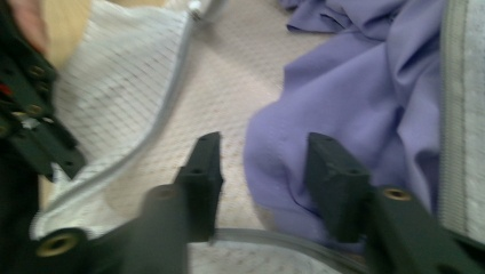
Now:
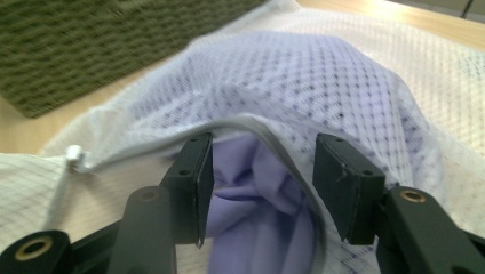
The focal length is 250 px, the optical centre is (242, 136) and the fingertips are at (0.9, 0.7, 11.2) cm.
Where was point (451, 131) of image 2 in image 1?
out of view
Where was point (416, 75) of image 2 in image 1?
out of view
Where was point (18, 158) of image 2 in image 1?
[144, 10]
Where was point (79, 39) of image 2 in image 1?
out of view
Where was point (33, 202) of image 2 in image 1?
[162, 55]
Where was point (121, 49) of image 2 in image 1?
out of view
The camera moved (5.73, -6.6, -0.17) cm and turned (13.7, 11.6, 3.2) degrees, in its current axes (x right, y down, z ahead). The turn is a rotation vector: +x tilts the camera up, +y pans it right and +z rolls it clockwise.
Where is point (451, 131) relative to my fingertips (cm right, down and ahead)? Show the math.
In image 1: out of view, so can't triangulate
Estimated depth ≈ 19.4 cm
Right of the camera ≈ 16.5 cm
Down from the camera ≈ -0.4 cm
Offset = (right, down, depth) - fingertips = (16.5, -0.4, 19.4) - (0.9, 0.7, 11.2) = (15.6, -1.1, 8.2) cm
Between the fingers? no
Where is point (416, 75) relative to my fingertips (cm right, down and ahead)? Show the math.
In image 1: out of view, so can't triangulate
Estimated depth ≈ 24.2 cm
Right of the camera ≈ 17.2 cm
Down from the camera ≈ -6.0 cm
Offset = (right, down, depth) - fingertips = (17.2, -6.0, 24.2) - (0.9, 0.7, 11.2) = (16.3, -6.7, 13.0) cm
Between the fingers? no
